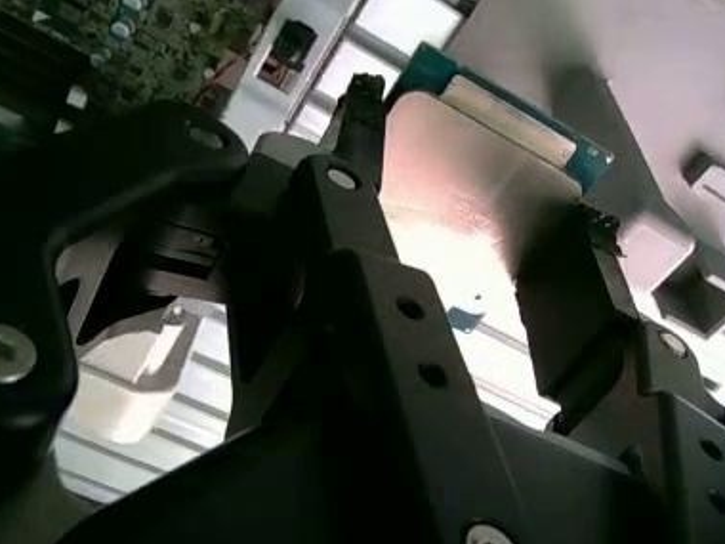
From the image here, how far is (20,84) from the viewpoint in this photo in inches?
14.55

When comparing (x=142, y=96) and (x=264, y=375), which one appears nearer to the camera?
(x=264, y=375)

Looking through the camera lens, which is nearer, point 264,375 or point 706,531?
point 706,531

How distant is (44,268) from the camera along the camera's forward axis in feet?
0.254

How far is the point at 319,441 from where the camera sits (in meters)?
0.077

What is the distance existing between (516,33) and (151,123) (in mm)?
285

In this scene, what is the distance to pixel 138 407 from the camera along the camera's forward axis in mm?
283

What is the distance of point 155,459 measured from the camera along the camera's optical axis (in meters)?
0.561

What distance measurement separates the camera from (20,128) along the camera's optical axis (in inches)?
14.90

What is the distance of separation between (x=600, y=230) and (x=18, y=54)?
0.315 m

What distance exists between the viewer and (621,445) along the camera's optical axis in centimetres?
9.9

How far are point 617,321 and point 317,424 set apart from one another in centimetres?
6.3

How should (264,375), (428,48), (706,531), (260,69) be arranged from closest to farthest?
(706,531), (264,375), (428,48), (260,69)

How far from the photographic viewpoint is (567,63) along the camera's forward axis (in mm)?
360

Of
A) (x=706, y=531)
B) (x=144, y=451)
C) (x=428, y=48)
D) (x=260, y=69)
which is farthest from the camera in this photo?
(x=144, y=451)

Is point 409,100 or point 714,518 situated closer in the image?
point 714,518

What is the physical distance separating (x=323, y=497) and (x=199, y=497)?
1.2cm

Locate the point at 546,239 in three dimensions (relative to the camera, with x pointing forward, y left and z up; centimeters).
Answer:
(15.0, -3.7, 0.7)

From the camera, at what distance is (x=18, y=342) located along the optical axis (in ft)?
0.226

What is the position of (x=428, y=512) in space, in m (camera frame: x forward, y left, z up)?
(0.063, -0.006, -0.020)

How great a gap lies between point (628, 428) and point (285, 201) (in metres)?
0.057

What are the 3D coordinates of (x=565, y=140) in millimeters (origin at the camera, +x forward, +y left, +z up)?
(140, -38, 25)
